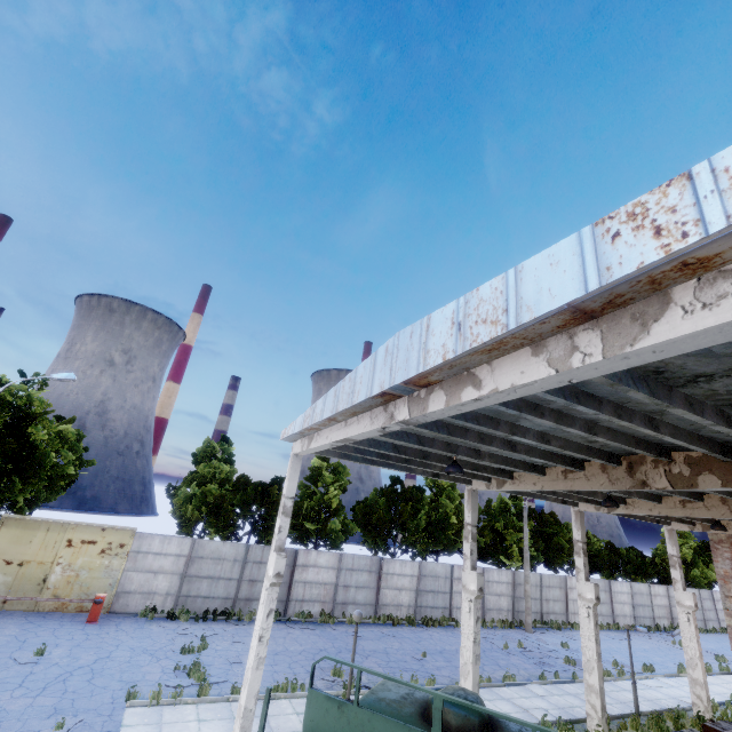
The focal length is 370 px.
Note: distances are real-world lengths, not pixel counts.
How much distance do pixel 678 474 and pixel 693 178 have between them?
8357 mm

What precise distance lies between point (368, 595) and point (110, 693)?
15743 millimetres

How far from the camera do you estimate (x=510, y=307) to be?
3.73 metres

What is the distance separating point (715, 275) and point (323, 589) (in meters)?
25.6

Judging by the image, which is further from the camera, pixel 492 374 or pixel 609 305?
pixel 492 374

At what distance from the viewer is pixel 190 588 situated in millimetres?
19891

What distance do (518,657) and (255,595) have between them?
1535cm

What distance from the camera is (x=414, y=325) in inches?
218

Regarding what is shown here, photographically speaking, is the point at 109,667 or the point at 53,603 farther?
the point at 53,603

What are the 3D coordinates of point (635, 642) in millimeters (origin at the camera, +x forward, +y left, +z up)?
(28297, -20825, -21355)

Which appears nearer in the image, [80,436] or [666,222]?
[666,222]

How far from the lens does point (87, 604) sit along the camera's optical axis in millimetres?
17969

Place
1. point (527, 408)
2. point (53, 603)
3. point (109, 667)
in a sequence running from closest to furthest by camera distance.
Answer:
1. point (527, 408)
2. point (109, 667)
3. point (53, 603)

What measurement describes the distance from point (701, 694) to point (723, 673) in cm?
1160

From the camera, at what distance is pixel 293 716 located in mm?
11625

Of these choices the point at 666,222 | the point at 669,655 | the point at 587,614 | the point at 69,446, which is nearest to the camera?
the point at 666,222

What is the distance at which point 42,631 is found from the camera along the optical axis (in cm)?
1510

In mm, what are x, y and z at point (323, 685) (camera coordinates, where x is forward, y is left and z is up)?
(13961, 1636, -12194)

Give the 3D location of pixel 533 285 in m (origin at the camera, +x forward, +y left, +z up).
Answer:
(3.52, -1.61, 0.78)

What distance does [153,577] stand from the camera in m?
19.4

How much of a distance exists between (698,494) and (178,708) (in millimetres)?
17968

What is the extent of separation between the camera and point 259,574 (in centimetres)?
2148

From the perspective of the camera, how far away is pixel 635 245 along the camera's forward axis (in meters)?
2.70
